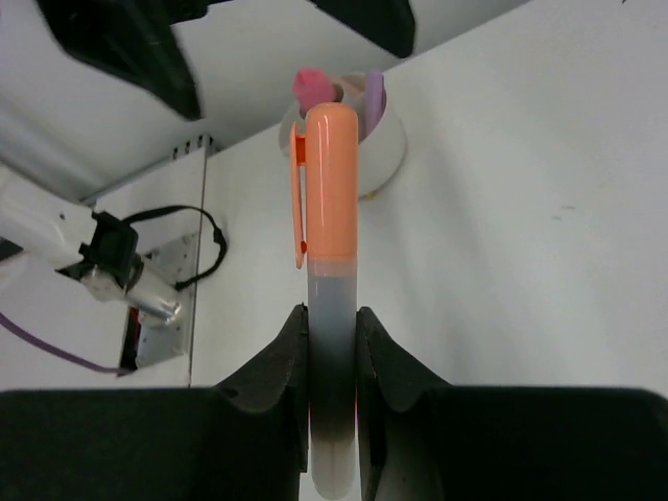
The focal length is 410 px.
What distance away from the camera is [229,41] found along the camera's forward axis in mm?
657

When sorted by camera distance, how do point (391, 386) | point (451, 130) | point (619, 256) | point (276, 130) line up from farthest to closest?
point (276, 130) → point (451, 130) → point (619, 256) → point (391, 386)

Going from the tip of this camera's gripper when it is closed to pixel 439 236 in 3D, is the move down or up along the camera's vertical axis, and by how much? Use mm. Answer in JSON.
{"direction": "up", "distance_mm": 43}

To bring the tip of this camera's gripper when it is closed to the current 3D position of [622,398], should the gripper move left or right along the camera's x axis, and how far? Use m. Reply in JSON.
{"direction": "right", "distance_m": 0.026}

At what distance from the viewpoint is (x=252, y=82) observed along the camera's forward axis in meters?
0.721

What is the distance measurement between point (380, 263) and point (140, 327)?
1.213ft

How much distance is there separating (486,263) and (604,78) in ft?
0.880

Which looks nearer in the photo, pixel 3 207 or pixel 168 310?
pixel 3 207

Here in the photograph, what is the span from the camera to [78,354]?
2.048 feet

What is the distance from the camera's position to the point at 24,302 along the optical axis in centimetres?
76.1

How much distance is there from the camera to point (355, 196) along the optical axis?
10.8cm

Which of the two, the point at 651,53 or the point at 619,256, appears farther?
the point at 651,53

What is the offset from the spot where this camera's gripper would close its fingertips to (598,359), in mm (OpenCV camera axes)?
(221, 67, 196)

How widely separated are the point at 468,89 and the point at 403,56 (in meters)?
0.462

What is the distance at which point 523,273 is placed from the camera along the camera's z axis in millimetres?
405

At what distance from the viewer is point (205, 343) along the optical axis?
1.761ft

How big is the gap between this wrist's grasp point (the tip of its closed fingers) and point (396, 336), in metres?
0.296

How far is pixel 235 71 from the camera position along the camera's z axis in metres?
0.699

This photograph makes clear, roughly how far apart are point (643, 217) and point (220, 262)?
50.7 cm

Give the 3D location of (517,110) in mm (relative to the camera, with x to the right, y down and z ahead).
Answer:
(217, -180, 503)

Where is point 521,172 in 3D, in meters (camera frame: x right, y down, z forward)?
(0.202, -0.093, 0.460)

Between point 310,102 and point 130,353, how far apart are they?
1.392ft

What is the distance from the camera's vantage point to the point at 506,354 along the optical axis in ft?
1.238

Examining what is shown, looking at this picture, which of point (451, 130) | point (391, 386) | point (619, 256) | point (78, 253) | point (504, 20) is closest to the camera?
point (391, 386)

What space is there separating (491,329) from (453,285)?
6.0 centimetres

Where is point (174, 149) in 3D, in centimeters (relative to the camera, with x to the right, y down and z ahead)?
(-32.8, -20.8, 80.4)

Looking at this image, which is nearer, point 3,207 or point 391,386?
point 391,386
